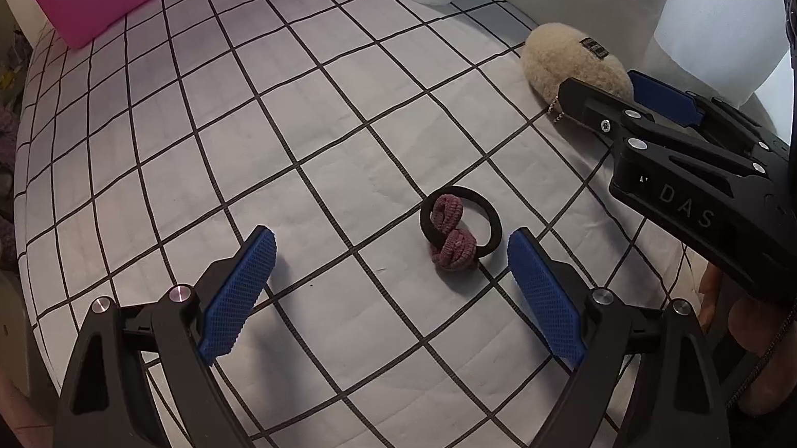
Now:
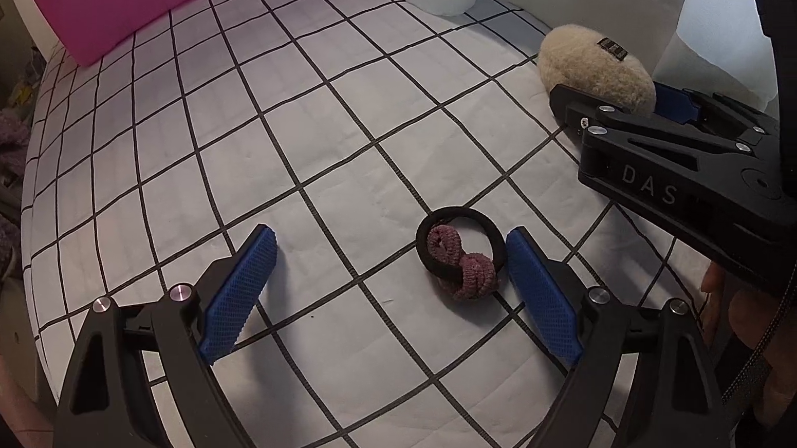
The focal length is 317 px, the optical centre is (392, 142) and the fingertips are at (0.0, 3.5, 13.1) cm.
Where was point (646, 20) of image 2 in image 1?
[625, 20]
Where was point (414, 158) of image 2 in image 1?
[403, 139]
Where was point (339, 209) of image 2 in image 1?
[334, 186]
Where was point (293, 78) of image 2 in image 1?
[288, 61]
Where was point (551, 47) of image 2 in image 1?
[535, 42]
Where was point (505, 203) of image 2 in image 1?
[486, 181]
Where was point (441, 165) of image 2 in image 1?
[427, 146]
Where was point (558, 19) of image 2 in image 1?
[539, 12]
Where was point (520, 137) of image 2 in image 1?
[500, 122]
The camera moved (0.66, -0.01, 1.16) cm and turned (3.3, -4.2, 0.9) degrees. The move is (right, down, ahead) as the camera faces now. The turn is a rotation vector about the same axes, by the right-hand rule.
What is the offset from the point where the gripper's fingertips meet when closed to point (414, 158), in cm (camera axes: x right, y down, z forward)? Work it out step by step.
Match in image 1: (403, 139)
Lens distortion: small
Without the rotation = (403, 139) rotated by (-3.3, 4.2, -0.9) degrees = (426, 157)
Shift in x = 426 - 414 = 12 px
Pixels from centre = 426 - 392 = 34 px
Depth = (focal length · move right - pixels from centre · move ahead) / shift = (317 · 0.66 - 34 · 1.16) / 12 = (209.22 - 39.44) / 12 = 169.78 / 12 = 14.1 cm
Right of the camera = (x - centre x) · depth / focal length = (414 - 392) · 14.1 / 317 = 1.0 cm
Down from the camera = (y - centre y) · depth / focal length = (158 - 142) · 14.1 / 317 = 0.7 cm
Offset = (right, down, depth) - fingertips = (1.0, 0.7, 14.1) - (0.0, 3.5, 13.1) = (1.0, -2.8, 1.0) cm
Would the fingertips close on that exact spot? no
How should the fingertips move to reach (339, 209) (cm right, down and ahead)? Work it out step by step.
Match in image 1: (334, 186)
Lens distortion: small
Without the rotation = (334, 186) rotated by (-3.3, 4.2, -0.9) degrees = (358, 205)
Shift in x = 358 - 339 = 19 px
Pixels from centre = 358 - 392 = -34 px
Depth = (focal length · move right - pixels from centre · move ahead) / shift = (317 · 0.66 - (-34) · 1.16) / 19 = (209.22 - (-39.44)) / 19 = 248.66 / 19 = 13.1 cm
Right of the camera ≈ -2.3 cm
Down from the camera ≈ 2.9 cm
Offset = (right, down, depth) - fingertips = (-2.3, 2.9, 13.1) - (0.0, 3.5, 13.1) = (-2.3, -0.6, 0.0) cm
Would the fingertips close on that exact spot? maybe
